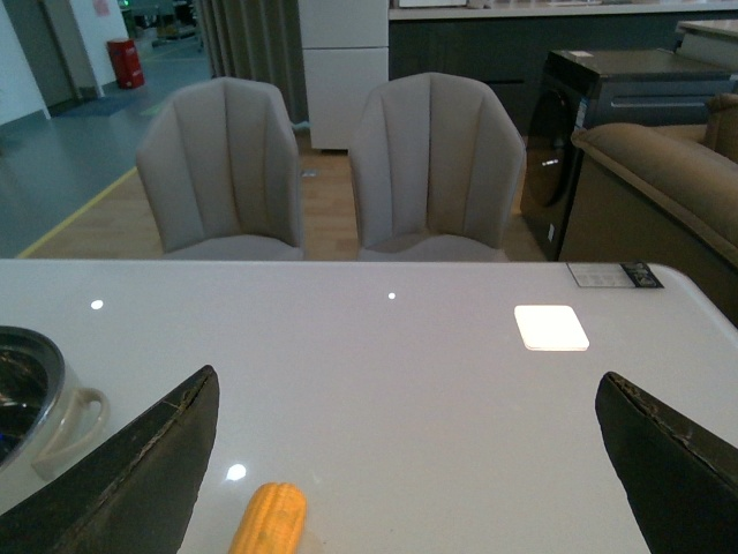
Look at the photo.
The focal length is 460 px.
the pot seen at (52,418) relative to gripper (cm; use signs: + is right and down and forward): [-26.2, 20.7, 18.4]
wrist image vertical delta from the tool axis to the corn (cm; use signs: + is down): 27.9
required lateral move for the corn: left
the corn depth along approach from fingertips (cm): 13.7
